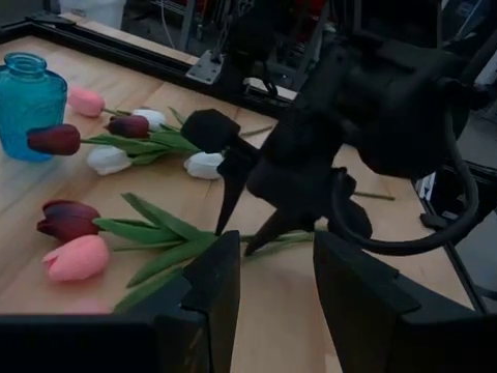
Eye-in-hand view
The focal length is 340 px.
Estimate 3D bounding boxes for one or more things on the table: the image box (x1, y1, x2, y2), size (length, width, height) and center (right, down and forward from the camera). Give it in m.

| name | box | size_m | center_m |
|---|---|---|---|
| pink tulip | [42, 235, 110, 282] | [0.044, 0.027, 0.030] | [-0.136, 0.062, 0.265] |
| dark red tulip | [36, 200, 100, 242] | [0.045, 0.029, 0.035] | [-0.152, 0.036, 0.286] |

